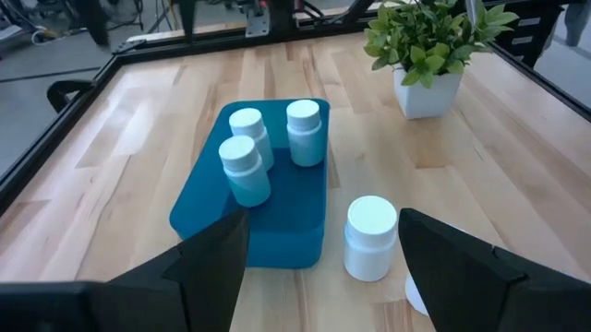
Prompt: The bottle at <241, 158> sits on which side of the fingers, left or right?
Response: left

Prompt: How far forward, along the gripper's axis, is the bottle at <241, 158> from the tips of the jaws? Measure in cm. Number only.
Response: 17.1

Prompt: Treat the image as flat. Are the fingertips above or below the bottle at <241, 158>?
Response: Below.

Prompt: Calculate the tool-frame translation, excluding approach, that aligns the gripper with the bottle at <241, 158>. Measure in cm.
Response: 6.4 to the left, 2.9 down

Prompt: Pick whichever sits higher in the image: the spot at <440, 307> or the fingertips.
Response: The fingertips.

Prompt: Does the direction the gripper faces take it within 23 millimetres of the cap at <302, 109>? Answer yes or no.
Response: Yes.

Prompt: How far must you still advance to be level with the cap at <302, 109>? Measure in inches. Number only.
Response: 9.2

